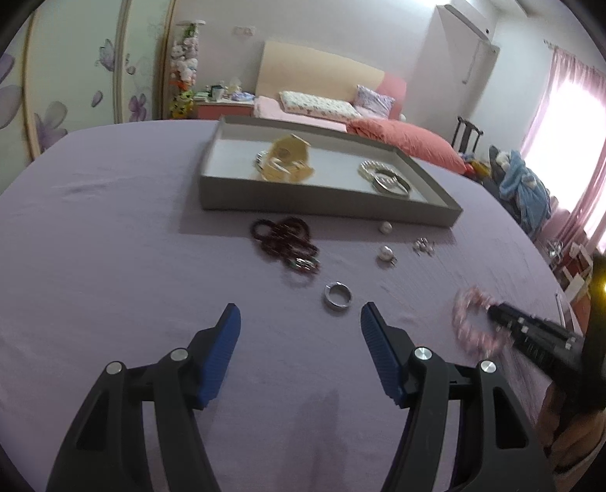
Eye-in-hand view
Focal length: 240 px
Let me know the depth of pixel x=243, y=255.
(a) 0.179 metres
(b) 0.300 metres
a
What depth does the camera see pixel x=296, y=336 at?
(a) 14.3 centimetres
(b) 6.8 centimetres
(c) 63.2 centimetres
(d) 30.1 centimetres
a
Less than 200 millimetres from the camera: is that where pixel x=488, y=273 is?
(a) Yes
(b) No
b
